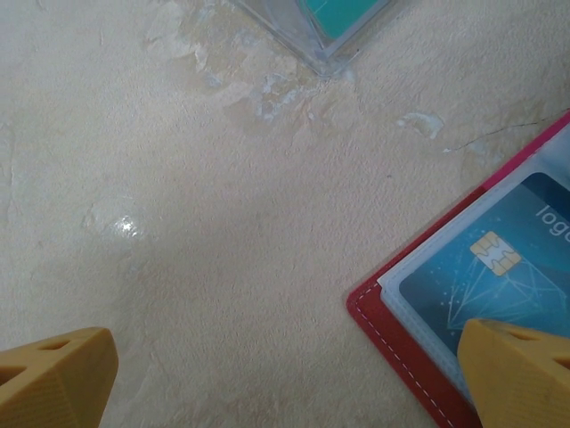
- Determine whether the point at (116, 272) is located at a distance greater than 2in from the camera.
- yes
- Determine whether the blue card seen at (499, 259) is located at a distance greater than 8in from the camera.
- no
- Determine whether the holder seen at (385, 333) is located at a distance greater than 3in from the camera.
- yes
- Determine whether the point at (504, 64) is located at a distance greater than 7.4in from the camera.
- no
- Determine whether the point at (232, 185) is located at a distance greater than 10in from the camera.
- no
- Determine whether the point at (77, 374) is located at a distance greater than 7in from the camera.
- no
